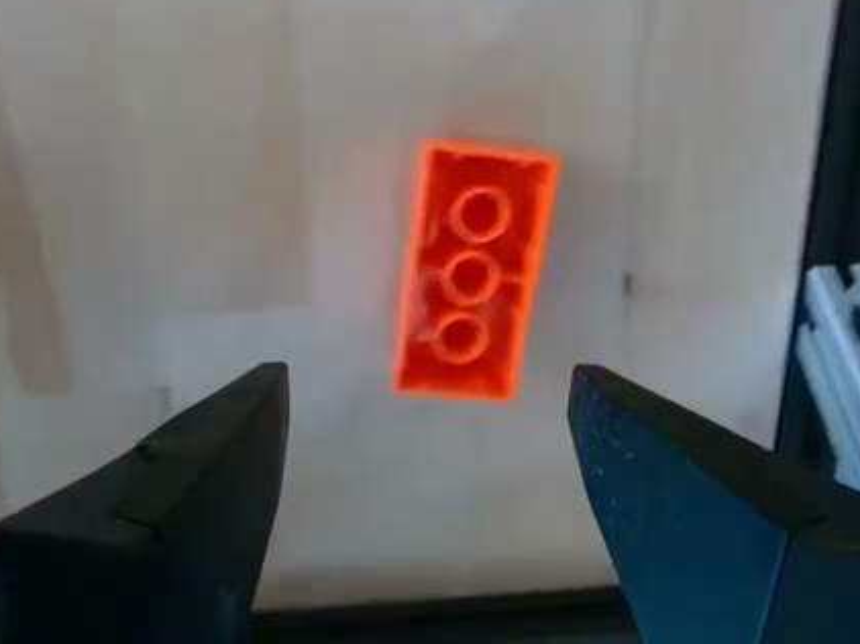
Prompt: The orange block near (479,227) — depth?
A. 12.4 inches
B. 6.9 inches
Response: B.

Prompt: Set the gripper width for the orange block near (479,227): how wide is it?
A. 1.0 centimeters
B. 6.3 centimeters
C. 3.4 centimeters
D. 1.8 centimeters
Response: C.

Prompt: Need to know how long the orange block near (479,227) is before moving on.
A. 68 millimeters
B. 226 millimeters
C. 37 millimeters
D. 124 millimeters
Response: A.

